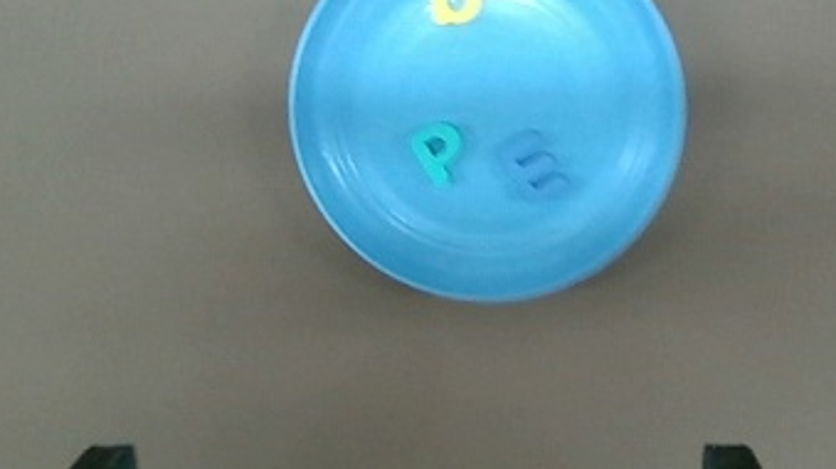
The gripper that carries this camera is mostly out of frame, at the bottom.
[request] how far forward along the gripper's axis is the blue plate at (489, 80) relative to the finger tips
[reply] 0.333 m in the pointing direction.
[request] does the gripper need to shift left to line up with the blue plate at (489, 80)
Yes or no?
[reply] No.
[request] up or down in the cam view to aim at the blue plate at (489, 80)
[reply] Nudge it up.
